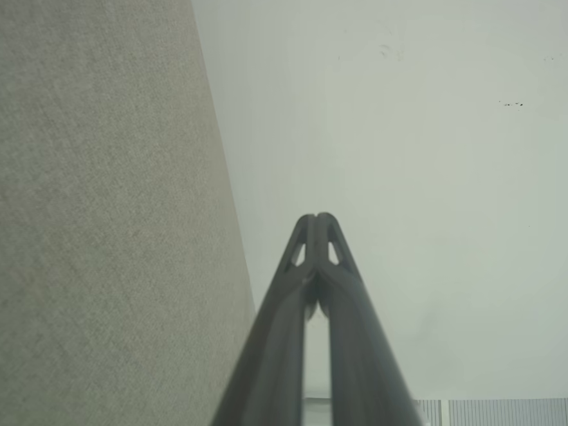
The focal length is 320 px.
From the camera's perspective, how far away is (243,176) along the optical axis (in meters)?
0.685

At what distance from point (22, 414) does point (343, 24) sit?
1.863ft

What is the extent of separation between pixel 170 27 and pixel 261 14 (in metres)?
0.298

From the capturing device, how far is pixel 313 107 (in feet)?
1.903

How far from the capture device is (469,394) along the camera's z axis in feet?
3.155

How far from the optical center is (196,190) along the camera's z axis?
1.041 ft

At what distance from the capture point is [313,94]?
0.567m

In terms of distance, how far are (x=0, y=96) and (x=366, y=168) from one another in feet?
1.887

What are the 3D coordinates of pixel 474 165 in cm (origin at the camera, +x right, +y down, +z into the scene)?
(37.6, -9.4, 57.1)

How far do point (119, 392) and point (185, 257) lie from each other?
0.111 metres

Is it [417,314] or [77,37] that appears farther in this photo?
[417,314]

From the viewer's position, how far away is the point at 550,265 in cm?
65.1

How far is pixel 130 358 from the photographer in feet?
0.759

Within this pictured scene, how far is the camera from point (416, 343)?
86.8 cm

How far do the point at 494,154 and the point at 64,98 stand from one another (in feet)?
2.112

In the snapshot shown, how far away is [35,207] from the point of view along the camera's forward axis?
0.531 ft

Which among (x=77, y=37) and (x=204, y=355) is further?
(x=204, y=355)

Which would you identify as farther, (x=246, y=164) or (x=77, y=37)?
(x=246, y=164)

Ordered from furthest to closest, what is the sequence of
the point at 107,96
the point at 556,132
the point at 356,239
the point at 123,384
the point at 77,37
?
the point at 356,239, the point at 556,132, the point at 123,384, the point at 107,96, the point at 77,37

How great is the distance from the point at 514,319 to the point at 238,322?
760mm

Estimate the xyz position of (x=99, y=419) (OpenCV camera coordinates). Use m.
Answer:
(-0.112, 0.126, 0.207)

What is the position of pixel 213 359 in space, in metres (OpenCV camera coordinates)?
(-0.076, 0.161, 0.364)

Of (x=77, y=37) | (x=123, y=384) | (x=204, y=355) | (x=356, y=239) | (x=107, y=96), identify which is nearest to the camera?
(x=77, y=37)
